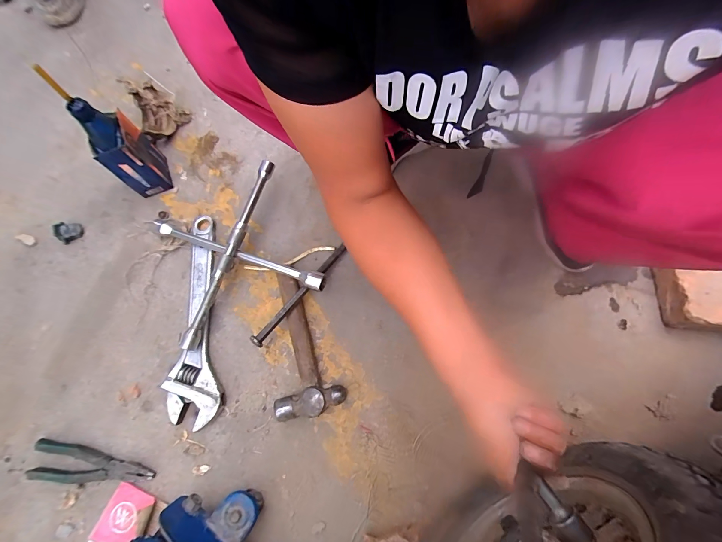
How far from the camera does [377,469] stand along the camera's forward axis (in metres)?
0.501

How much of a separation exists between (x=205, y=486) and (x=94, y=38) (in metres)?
1.017

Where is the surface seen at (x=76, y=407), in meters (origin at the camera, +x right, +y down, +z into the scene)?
(-0.463, 0.222, 0.539)

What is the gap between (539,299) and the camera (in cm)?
57.6

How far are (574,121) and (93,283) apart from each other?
29.44 inches

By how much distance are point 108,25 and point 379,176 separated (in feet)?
3.130

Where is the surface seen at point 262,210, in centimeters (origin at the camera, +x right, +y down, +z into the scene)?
(-18.8, -11.5, 63.1)

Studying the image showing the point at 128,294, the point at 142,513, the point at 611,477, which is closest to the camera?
the point at 611,477

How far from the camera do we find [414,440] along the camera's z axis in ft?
1.683

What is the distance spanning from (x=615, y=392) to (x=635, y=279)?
0.201m

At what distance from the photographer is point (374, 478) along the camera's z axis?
1.627 ft

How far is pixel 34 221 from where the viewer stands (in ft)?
2.068

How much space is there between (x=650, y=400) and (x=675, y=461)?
28.5 centimetres

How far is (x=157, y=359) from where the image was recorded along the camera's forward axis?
55.9 cm

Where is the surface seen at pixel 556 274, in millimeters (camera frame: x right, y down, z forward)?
(343, 6, 583)

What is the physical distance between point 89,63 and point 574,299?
113.4 centimetres

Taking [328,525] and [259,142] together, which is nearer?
[328,525]

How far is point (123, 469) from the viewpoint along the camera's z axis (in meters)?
0.504

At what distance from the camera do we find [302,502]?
491 millimetres

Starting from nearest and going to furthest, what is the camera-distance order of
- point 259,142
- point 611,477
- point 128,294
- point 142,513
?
point 611,477 → point 142,513 → point 128,294 → point 259,142

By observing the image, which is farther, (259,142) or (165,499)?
(259,142)

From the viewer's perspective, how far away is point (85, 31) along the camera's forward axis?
2.616ft

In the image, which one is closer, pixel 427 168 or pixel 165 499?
pixel 165 499
